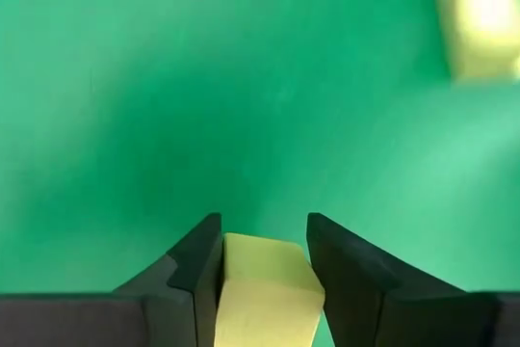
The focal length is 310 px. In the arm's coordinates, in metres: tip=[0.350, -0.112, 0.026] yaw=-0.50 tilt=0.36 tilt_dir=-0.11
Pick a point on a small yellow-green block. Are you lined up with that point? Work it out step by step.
Small yellow-green block: pixel (259, 290)
Where the gripper would land: (266, 230)
Gap right in the picture ≈ -0.012 m
Gap up in the picture ≈ -0.007 m
Picture right, in the arm's axes = (cos(yaw), sin(yaw)) = (cos(-0.50), sin(-0.50)) = (0.878, -0.479)
Picture up, in the arm's axes = (-sin(yaw), cos(yaw)) = (0.479, 0.878)
Move = gap right * picture right + gap up * picture up = -0.012 * (0.878, -0.479) + (-0.007) * (0.479, 0.878) = (-0.014, 0.000) m
Target = tip + move = (0.350, -0.112) + (-0.014, 0.000) = (0.336, -0.112) m
Distance to move = sqrt((-0.014)^2 + 0.000^2) = 0.014 m
Lined up (within 0.02 m)? 0.014 < 0.02, so yes
